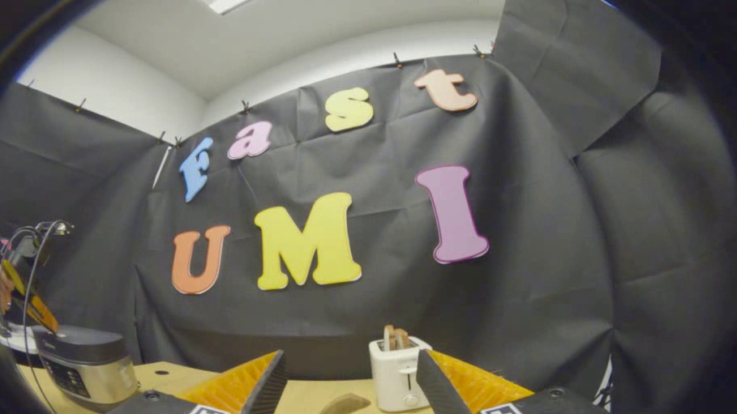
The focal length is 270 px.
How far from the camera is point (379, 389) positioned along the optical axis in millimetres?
392

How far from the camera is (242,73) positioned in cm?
217.2

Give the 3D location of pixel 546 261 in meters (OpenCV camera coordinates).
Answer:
(0.498, 0.150, 0.578)

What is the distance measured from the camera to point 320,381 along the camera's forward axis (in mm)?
616

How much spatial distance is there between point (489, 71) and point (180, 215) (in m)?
1.59

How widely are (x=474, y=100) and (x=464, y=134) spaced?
0.23 m

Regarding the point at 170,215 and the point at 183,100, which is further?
the point at 183,100

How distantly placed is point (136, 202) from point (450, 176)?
59.13 inches

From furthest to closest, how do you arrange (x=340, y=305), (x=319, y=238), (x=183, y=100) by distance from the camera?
(x=183, y=100) → (x=319, y=238) → (x=340, y=305)

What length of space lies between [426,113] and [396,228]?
527 millimetres

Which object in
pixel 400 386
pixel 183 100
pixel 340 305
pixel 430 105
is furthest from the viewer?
pixel 183 100

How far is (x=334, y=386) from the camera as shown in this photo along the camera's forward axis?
1.871 ft

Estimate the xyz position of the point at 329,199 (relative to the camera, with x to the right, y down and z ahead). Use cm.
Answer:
(-12.5, -2.8, 83.2)

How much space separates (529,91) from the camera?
80.1 centimetres

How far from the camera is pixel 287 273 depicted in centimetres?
76.0

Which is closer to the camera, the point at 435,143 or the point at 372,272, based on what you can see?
the point at 372,272

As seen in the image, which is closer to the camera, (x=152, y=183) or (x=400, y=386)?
(x=400, y=386)

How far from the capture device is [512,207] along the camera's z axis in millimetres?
670

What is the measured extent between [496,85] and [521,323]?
0.98m

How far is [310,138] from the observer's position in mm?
996

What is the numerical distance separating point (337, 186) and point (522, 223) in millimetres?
593

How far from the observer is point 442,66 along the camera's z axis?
1.04 m

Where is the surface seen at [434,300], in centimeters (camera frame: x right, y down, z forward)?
(18.2, 27.8, 63.5)
